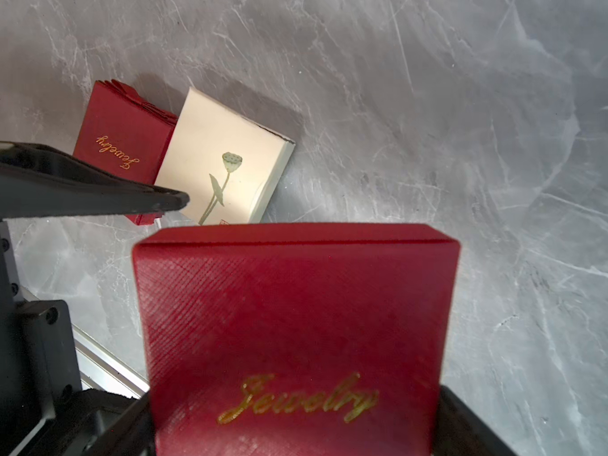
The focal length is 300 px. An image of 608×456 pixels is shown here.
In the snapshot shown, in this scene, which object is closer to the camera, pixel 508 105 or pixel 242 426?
pixel 242 426

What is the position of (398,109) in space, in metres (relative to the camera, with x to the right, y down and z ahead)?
(0.073, -0.086, 0.235)

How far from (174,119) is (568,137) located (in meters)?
0.298

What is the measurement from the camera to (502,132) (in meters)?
0.222

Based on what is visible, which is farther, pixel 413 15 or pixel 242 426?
pixel 413 15

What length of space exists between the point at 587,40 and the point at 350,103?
6.27 inches

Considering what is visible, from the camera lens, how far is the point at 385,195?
24.3cm

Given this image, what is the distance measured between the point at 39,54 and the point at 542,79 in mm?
449

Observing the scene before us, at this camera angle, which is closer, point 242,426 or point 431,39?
point 242,426

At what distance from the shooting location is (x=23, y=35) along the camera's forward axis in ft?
0.993

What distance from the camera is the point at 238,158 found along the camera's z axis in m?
0.228

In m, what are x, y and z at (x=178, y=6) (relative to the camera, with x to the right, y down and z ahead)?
(-0.111, -0.181, 0.264)

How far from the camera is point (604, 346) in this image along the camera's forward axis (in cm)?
22.2

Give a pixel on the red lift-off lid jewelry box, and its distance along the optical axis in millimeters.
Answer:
[297, 317], 75 millimeters

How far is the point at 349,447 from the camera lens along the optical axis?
0.083 m

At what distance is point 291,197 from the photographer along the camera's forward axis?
26.0 cm

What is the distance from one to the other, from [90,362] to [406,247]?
393 millimetres

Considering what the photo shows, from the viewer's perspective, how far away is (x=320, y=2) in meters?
0.239
